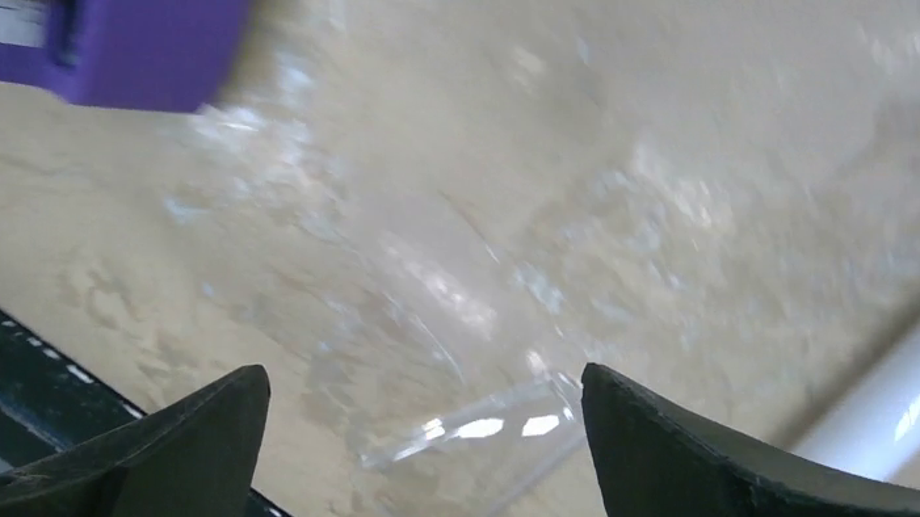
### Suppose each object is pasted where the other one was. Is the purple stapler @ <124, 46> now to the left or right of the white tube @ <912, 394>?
right

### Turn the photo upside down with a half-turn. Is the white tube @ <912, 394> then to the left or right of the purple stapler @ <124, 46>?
left

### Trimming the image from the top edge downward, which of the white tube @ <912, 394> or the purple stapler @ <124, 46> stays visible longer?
the white tube

